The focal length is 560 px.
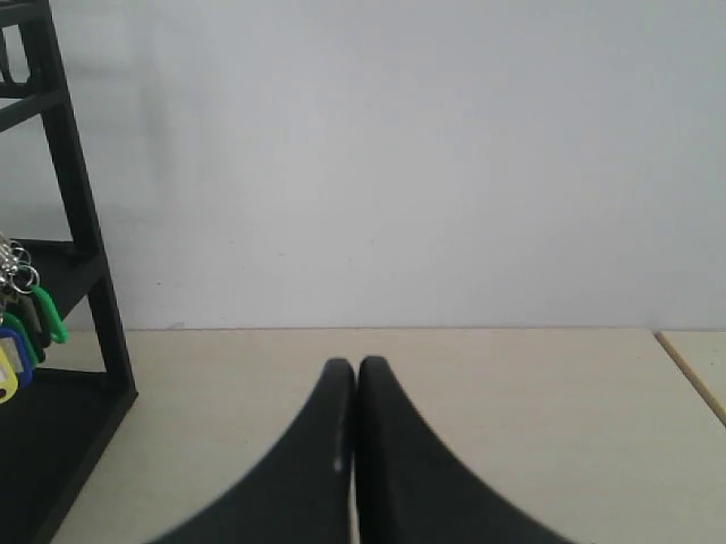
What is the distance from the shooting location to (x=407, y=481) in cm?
7.2

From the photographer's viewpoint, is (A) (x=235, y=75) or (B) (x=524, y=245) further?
(B) (x=524, y=245)

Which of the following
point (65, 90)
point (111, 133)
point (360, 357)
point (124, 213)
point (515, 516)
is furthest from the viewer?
point (360, 357)

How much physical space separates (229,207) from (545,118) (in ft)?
1.129

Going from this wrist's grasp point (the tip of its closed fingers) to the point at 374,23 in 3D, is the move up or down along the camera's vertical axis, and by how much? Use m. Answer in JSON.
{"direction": "up", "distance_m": 0.240}

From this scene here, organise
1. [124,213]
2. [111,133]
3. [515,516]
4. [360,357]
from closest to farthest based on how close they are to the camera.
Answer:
[515,516]
[111,133]
[124,213]
[360,357]

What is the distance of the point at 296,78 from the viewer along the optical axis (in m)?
0.541

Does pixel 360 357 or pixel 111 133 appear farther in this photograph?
pixel 360 357

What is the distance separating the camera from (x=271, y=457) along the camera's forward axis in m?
0.078

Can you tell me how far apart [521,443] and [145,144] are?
1.574 ft

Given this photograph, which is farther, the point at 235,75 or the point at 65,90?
the point at 235,75

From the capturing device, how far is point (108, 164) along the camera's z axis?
1.905 ft

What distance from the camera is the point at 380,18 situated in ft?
1.692

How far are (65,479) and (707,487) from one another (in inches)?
22.27

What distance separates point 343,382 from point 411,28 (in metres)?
0.481

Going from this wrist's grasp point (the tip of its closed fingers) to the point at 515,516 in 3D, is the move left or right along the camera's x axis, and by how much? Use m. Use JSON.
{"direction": "right", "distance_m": 0.018}

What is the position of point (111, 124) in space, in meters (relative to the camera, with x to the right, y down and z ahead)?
(-0.247, -0.124, 0.559)

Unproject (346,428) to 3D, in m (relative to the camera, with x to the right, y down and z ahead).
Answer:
(-0.002, 0.028, 0.088)

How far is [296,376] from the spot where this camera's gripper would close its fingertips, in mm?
529

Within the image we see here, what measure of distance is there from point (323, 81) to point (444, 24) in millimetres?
124

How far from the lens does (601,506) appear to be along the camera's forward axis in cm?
49.5

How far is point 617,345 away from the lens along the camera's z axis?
0.693 metres

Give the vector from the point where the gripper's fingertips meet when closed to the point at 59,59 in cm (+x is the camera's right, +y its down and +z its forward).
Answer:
(-22.0, -17.1, 29.2)

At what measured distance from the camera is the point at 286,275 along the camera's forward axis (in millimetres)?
661

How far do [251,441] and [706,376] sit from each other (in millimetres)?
508

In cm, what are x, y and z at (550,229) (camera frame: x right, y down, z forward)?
(21.6, -2.3, 64.0)

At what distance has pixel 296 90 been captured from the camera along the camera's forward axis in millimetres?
547
